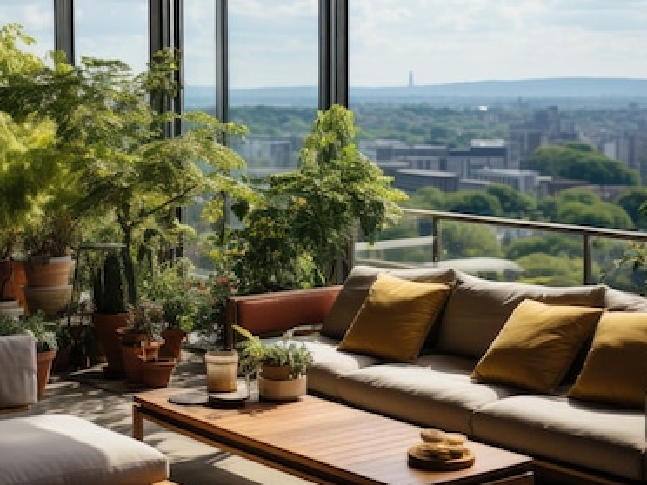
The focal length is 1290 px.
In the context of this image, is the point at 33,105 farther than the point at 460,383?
Yes

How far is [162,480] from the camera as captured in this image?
16.6ft

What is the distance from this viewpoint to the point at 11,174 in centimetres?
903

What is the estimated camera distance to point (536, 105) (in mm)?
10947

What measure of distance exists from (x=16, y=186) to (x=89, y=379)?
61.3 inches

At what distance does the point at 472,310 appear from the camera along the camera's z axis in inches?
266

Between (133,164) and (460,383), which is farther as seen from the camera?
(133,164)

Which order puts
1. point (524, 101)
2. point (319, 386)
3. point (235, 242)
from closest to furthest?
point (319, 386)
point (235, 242)
point (524, 101)

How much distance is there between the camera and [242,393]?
6.06m

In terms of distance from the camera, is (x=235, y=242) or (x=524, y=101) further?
(x=524, y=101)

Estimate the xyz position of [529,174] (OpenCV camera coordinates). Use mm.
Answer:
(1808, -596, 11406)

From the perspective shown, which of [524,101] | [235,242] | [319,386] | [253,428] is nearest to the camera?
[253,428]

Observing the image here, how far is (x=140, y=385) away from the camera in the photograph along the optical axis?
8146 millimetres

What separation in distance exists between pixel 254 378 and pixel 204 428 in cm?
128

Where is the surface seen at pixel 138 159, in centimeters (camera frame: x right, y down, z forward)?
(-124, -56, 864)

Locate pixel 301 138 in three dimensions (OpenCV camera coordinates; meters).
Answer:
(-0.16, -0.78, 9.65)

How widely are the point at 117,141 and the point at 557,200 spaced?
390 cm

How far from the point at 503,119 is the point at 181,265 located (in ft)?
10.2

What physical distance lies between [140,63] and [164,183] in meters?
3.35

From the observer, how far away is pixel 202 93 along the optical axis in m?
10.5

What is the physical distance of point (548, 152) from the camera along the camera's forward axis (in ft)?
36.0

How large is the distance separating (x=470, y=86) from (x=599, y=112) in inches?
46.1

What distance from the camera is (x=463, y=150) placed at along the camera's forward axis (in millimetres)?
11126
